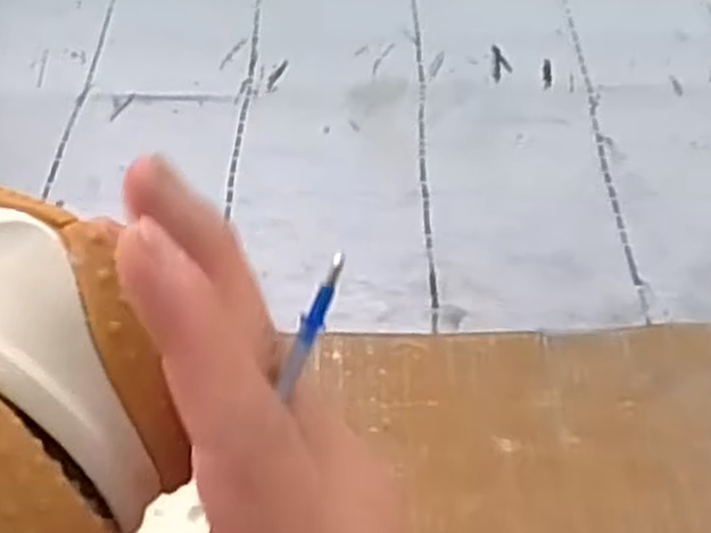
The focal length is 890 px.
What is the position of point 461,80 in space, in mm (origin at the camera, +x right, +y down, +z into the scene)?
(85, -151, 701)

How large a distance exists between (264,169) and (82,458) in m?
0.483

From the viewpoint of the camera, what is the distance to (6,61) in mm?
721

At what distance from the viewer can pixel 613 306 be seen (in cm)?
57.7

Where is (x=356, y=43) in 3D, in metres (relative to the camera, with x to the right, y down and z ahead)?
(0.001, -0.189, 0.730)

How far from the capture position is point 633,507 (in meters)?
0.470

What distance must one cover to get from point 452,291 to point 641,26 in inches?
13.25

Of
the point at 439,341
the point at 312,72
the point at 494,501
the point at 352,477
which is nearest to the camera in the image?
the point at 352,477

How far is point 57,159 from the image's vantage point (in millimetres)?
647

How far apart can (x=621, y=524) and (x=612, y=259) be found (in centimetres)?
19.4

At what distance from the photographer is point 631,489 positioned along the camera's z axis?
47.6cm

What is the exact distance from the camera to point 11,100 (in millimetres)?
690

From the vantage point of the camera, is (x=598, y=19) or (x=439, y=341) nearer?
(x=439, y=341)

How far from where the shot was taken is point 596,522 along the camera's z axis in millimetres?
465

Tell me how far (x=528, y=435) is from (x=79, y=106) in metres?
0.422

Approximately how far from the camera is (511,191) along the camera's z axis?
63.6cm

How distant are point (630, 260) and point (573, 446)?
0.165 m

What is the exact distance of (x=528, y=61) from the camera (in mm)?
719

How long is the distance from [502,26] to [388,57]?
107 millimetres

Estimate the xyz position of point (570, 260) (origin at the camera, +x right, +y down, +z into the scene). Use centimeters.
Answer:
(14.2, -0.6, 59.8)

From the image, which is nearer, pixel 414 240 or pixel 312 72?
pixel 414 240

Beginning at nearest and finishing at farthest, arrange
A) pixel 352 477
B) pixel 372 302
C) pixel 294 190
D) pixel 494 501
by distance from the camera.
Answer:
pixel 352 477 < pixel 494 501 < pixel 372 302 < pixel 294 190

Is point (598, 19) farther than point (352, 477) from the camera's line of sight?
Yes
